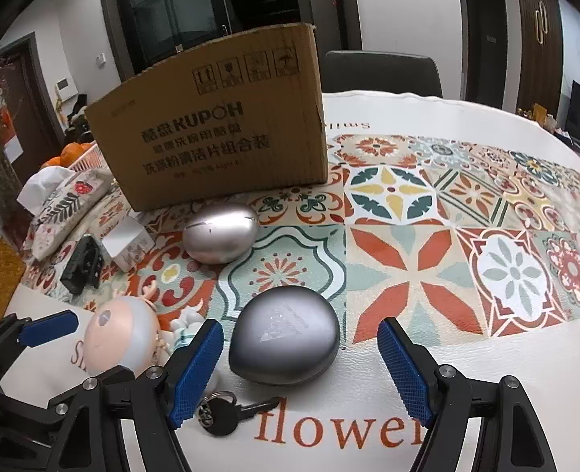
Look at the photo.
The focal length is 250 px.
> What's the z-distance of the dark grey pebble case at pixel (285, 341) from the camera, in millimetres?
~104 mm.
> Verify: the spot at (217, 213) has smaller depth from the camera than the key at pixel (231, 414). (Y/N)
N.
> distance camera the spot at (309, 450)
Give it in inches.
~3.3 in.
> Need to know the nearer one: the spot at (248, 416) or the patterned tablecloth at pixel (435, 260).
The spot at (248, 416).
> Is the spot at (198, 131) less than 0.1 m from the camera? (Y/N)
N.
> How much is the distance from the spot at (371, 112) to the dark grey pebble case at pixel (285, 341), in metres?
~0.414 m.
